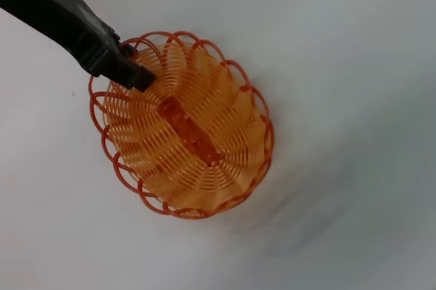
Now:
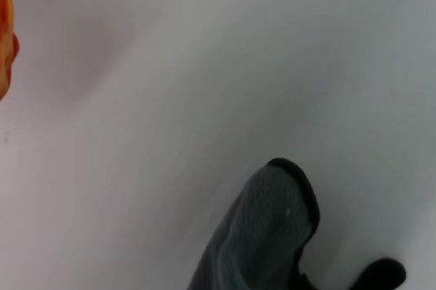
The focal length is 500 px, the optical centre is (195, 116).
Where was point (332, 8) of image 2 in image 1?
out of view
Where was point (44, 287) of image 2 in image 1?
out of view
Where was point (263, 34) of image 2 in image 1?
out of view
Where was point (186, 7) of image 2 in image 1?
[403, 124]
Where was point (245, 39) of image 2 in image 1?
out of view
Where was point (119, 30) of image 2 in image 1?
[336, 132]
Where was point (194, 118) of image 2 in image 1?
[394, 228]
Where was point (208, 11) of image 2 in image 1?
[424, 132]
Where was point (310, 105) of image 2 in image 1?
out of view
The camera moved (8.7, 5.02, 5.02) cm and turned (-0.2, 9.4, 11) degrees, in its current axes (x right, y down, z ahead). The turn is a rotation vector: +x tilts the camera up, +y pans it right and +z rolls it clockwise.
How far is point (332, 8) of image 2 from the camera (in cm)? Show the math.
Match in image 1: out of view, so can't triangulate
Depth ≈ 30.0 cm
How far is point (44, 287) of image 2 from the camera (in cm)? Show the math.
Match in image 1: out of view, so can't triangulate
Depth ≈ 29.1 cm
